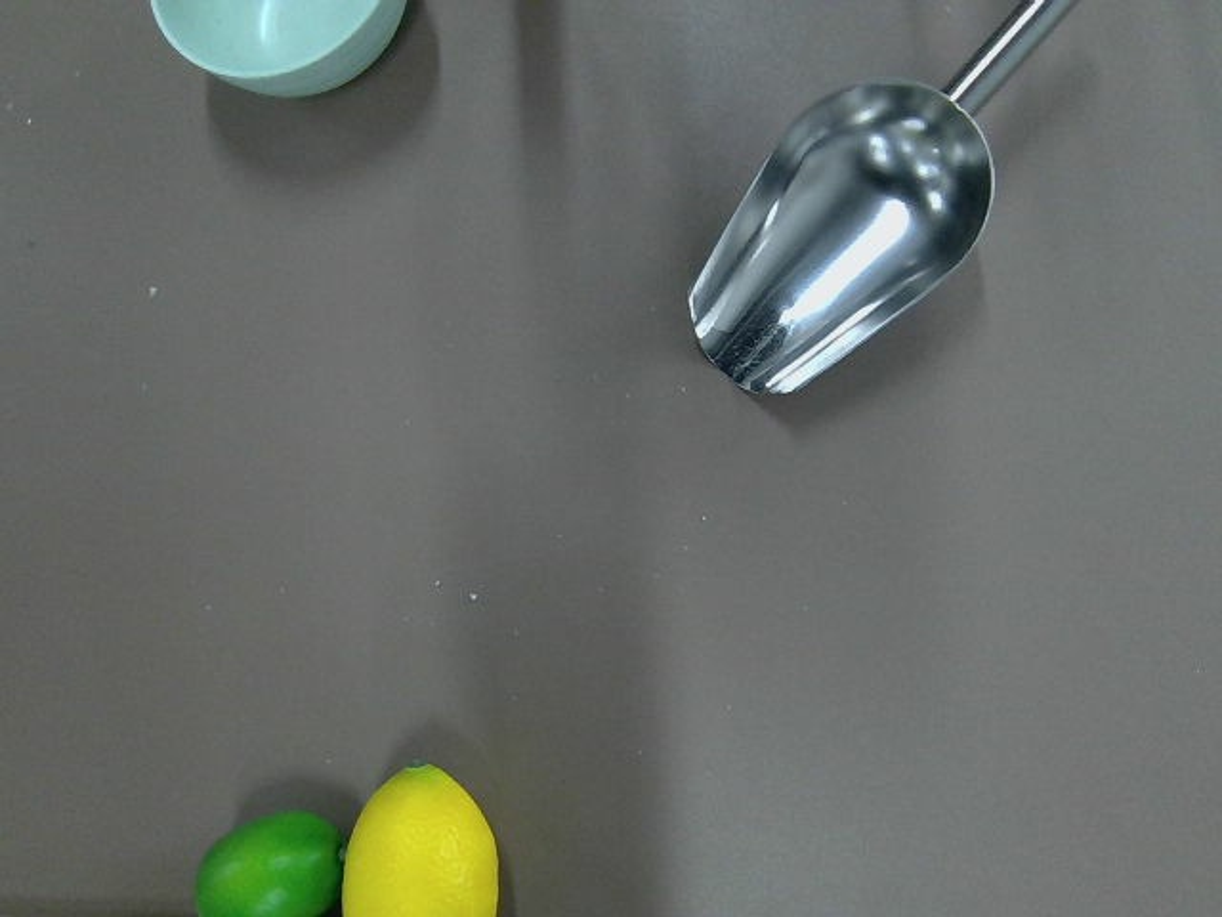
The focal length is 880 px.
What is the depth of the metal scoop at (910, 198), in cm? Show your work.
Physical size ≈ 9.6 cm
Endpoints: (815, 103), (965, 253)
Size in the image = √((965 − 815)² + (253 − 103)²) = 212 px
Distance from the camera = focal length × physical size ÷ size in the image = 880 × 9.6 ÷ 212 = 39.8 cm
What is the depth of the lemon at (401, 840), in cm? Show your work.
Physical size ≈ 6.1 cm
Endpoints: (350, 840), (493, 840)
Size in the image = 493 − 350 = 143 px
Distance from the camera = focal length × physical size ÷ size in the image = 880 × 6.1 ÷ 143 = 37.5 cm
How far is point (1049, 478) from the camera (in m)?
0.401
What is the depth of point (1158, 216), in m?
0.408
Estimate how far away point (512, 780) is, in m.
0.421
